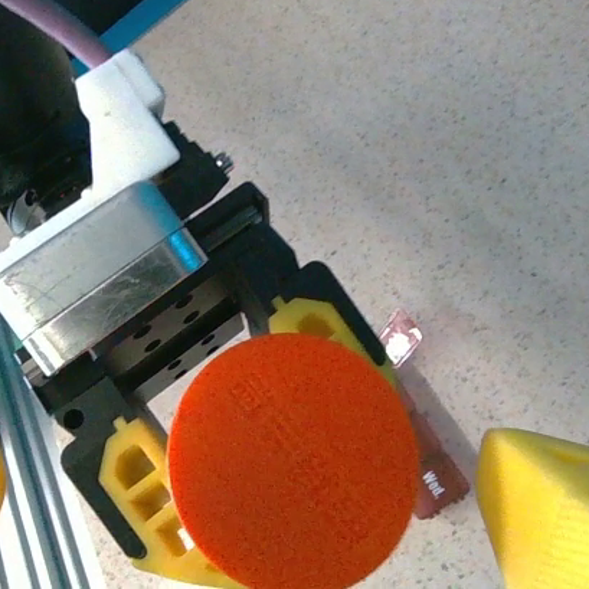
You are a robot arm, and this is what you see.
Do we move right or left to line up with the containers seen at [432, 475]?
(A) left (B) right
B
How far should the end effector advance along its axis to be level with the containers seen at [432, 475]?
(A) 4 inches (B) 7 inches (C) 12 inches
B
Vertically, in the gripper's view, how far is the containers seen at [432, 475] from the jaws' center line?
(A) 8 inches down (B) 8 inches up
A
